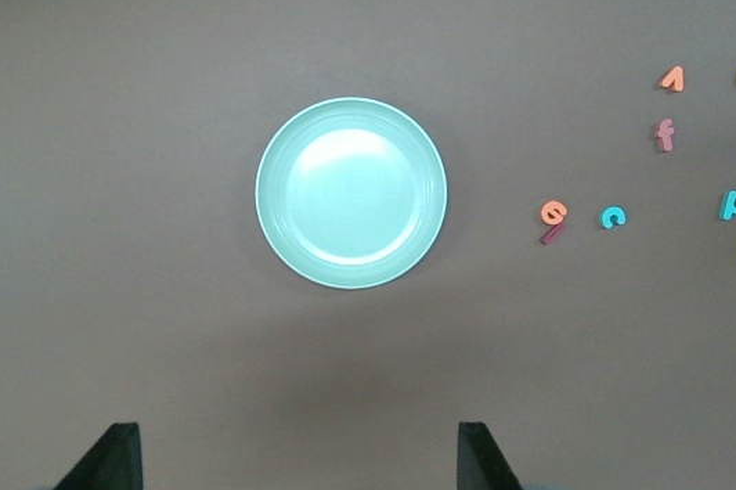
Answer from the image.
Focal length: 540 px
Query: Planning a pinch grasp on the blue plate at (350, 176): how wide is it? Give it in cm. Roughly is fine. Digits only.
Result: 20
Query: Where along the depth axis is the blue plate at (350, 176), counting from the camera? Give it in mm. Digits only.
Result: 574
